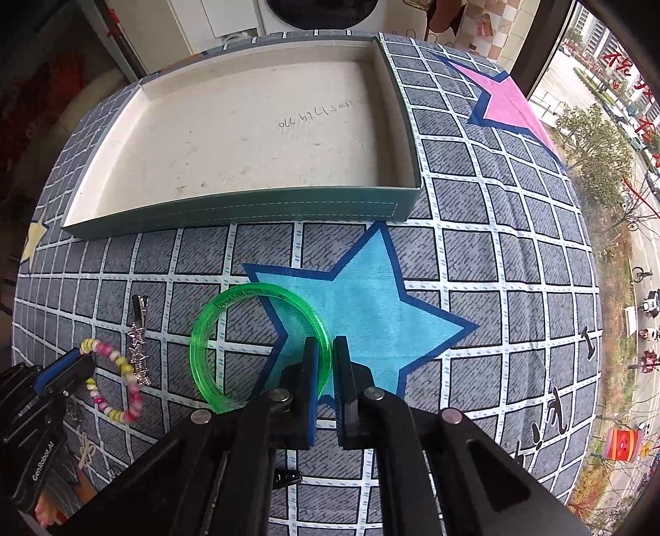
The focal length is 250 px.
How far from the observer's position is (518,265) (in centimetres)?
13.4

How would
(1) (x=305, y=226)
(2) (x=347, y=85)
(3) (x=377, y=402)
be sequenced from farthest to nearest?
(2) (x=347, y=85) > (1) (x=305, y=226) > (3) (x=377, y=402)

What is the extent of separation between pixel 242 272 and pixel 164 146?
0.512 feet

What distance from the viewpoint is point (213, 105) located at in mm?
185

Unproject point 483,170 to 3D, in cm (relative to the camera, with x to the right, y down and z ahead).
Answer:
(12.2, -8.4, 15.2)

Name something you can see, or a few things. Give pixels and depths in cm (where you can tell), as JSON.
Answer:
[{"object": "star hair clip", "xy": [137, 351], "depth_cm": 13.2}, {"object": "green bangle", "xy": [230, 313]}]

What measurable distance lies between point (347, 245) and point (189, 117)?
0.669ft

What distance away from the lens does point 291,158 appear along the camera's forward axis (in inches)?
6.27

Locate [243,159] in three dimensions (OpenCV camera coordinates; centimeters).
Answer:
(-5.8, -8.8, 16.2)

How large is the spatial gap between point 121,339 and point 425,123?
29.1 cm

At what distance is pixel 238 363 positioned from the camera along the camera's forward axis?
0.133 meters

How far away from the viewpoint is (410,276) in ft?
0.454

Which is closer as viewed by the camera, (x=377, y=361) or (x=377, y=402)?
(x=377, y=402)

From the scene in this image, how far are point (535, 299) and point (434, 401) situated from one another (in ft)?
0.328

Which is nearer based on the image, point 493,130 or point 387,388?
point 387,388

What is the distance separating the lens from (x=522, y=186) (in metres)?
0.149

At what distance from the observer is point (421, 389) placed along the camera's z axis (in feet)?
0.405

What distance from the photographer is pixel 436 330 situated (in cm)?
13.0
